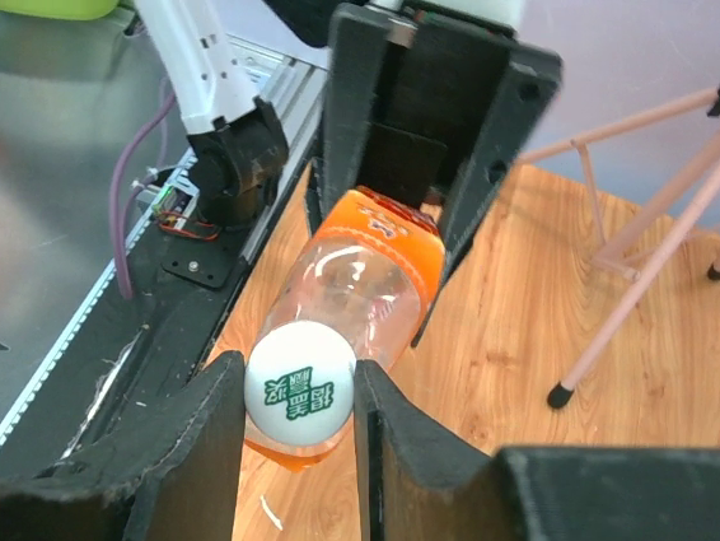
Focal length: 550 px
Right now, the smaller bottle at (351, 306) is 1.3 inches from the gripper tips.
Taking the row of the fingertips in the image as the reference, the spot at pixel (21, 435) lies below it.
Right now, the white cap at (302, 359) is 0.4 inches from the gripper tips.
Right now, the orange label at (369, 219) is 2.7 inches from the gripper tips.
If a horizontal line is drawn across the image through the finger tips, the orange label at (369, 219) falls above it.
